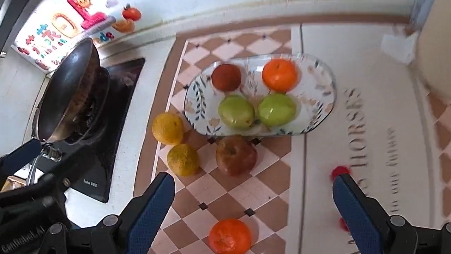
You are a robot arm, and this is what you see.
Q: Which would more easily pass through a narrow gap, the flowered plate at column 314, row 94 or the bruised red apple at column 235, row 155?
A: the bruised red apple
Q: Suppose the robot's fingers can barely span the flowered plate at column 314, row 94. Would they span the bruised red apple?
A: yes
